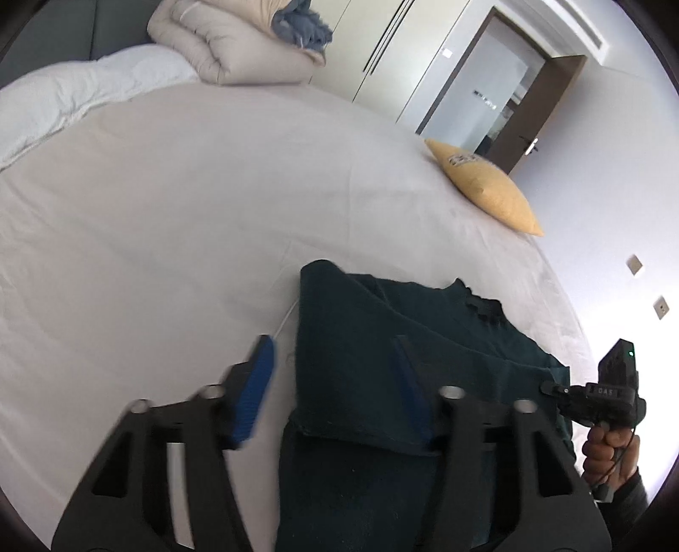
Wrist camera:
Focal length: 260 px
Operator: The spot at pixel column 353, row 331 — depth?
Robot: 20.4 cm
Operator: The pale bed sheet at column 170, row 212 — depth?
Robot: 25.0 cm
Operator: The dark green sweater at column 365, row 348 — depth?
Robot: 19.6 cm
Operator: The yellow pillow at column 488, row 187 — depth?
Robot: 63.9 cm
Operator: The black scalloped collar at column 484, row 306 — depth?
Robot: 33.6 cm
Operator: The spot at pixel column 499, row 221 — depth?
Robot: 72.2 cm
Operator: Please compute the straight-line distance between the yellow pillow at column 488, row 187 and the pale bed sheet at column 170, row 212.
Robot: 77.0 cm
